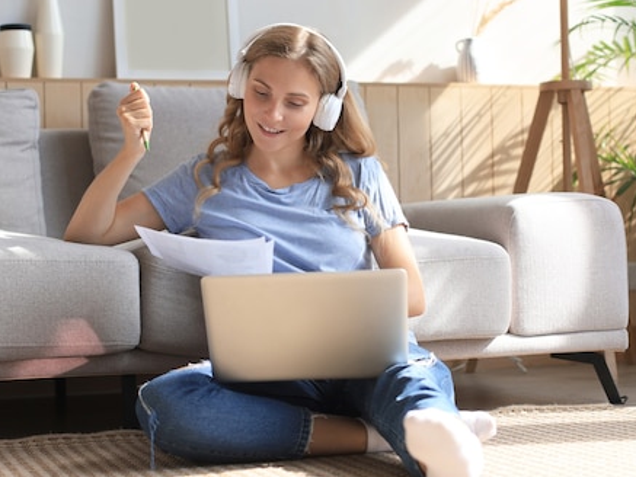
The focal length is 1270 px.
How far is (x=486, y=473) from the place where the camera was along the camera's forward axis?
194 centimetres

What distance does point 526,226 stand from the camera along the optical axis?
2820 mm

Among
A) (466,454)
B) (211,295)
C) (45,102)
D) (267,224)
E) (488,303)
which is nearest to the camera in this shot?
(466,454)

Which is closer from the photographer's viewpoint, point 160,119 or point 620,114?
point 160,119

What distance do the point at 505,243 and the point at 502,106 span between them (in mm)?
1237

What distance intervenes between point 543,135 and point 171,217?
1.91 metres

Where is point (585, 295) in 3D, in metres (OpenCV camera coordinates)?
(0.61, 0.13, 2.88)

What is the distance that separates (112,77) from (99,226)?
1.41m

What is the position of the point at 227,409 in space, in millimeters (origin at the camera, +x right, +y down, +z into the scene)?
(-144, 272, 2018)

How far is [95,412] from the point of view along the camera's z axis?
10.5 feet

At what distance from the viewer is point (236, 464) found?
2085mm

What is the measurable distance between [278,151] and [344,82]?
0.18 m

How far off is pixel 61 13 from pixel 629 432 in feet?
6.96

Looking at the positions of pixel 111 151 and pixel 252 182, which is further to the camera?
pixel 111 151

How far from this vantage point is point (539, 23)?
13.6 feet

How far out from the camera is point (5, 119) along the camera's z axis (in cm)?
308

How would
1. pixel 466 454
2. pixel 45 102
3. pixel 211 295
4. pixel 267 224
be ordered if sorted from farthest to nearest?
1. pixel 45 102
2. pixel 267 224
3. pixel 211 295
4. pixel 466 454

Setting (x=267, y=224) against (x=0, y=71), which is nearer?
(x=267, y=224)

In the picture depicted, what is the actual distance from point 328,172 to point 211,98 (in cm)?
95

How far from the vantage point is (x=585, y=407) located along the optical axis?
2.76 m

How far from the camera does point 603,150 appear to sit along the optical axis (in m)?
4.06

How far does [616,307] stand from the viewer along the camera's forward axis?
2.92 meters

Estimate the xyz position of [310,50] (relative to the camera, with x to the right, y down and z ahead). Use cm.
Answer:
(-1, -33, 222)
